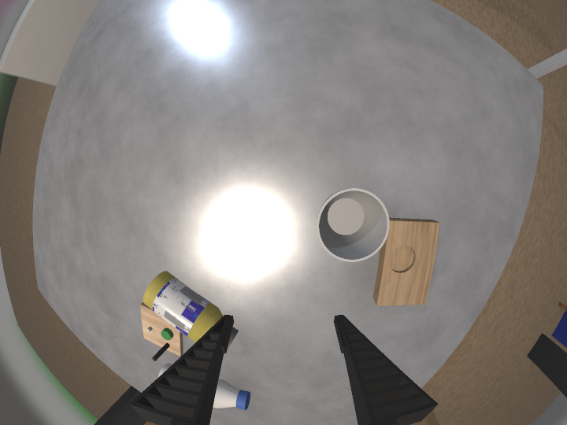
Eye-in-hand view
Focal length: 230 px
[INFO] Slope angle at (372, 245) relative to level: 86 deg
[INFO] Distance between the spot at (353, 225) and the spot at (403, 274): 7.1 cm
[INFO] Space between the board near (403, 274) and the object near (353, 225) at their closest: 1.4 cm
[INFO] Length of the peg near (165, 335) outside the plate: 0.8 cm
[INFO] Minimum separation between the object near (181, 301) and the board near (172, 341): 2.4 cm
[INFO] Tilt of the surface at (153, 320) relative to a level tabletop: 0 deg
